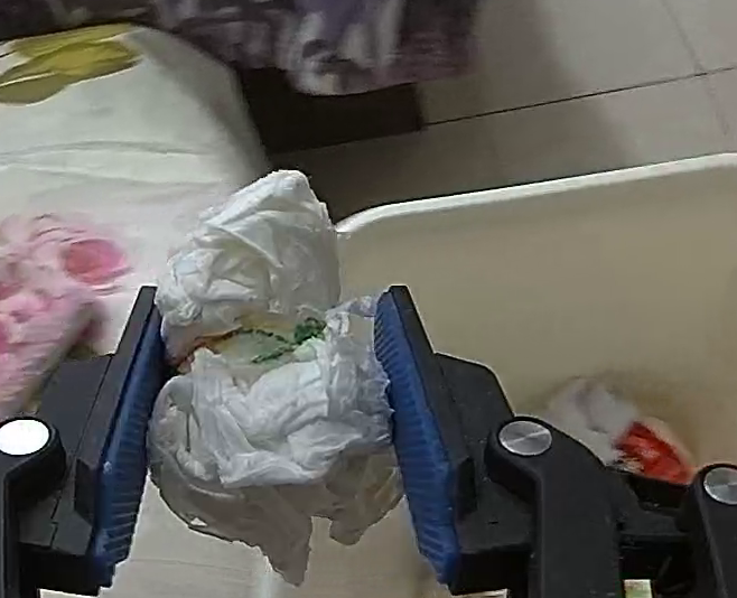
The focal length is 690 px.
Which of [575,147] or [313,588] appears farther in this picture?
[575,147]

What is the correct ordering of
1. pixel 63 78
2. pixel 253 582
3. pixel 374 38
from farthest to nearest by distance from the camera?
pixel 374 38 > pixel 63 78 > pixel 253 582

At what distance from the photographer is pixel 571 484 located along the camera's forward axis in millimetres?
76

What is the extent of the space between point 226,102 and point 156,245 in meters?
0.167

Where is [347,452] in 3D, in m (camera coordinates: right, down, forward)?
(-0.003, 0.024, 0.106)

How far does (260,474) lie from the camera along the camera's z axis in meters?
0.103

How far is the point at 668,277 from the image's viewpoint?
0.296 metres

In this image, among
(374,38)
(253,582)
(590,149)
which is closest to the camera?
(253,582)

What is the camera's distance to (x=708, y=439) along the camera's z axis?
37.7cm

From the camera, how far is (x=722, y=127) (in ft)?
1.817

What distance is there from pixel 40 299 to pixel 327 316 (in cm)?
24.2

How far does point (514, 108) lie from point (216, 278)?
1.831 ft

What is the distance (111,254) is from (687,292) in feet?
0.905

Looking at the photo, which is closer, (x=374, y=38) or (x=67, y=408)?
(x=67, y=408)

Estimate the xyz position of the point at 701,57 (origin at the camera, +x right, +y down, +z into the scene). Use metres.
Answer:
(0.334, -0.214, 0.591)

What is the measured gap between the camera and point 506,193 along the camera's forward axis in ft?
0.881

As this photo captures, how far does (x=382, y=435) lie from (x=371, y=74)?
1.192 feet

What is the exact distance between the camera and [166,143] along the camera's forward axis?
36.2 cm

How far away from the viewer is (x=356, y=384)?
109 mm

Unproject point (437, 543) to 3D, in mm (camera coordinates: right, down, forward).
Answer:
(9, 29, 79)

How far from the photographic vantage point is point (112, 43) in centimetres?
40.2

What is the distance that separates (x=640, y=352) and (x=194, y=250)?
0.300m

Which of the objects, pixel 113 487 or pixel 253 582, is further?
pixel 253 582
